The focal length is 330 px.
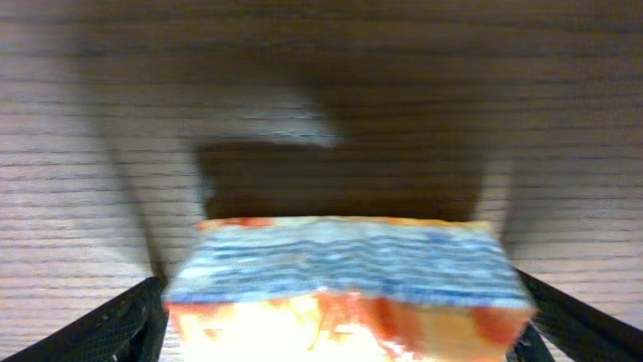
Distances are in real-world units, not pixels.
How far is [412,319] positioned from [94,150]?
0.079 meters

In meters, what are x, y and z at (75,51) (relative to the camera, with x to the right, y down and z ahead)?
(-0.048, -0.025, 0.064)

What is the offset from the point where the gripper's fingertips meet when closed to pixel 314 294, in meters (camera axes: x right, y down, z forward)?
(-0.001, -0.012, -0.029)

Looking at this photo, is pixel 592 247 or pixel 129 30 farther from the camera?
pixel 592 247

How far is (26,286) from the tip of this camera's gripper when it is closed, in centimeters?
8.7

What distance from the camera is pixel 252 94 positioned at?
0.069 metres

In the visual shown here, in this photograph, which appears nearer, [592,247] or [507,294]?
[507,294]

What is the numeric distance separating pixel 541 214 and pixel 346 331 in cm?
6.2

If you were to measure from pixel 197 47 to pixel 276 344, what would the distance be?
0.063 metres

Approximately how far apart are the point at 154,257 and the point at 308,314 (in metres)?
0.051

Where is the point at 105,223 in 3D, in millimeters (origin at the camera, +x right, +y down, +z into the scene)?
(-56, 12, 85)

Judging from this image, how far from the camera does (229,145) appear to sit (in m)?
0.075

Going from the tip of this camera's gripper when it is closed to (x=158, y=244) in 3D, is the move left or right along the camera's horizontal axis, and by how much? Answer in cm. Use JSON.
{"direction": "left", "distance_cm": 4.4}

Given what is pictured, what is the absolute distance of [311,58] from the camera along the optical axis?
2.58 inches

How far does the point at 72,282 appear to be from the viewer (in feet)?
0.313

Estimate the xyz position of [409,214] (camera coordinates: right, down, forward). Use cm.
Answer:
(2.4, 0.9, 8.6)

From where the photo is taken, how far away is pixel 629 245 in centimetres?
9.3

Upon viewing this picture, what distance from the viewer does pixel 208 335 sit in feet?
0.224

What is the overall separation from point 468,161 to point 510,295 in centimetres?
3.1

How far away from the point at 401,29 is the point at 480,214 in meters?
0.052

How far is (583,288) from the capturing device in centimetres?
10.2

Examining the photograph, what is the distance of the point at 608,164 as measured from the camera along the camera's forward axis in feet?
0.261

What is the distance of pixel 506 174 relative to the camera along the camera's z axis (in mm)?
80
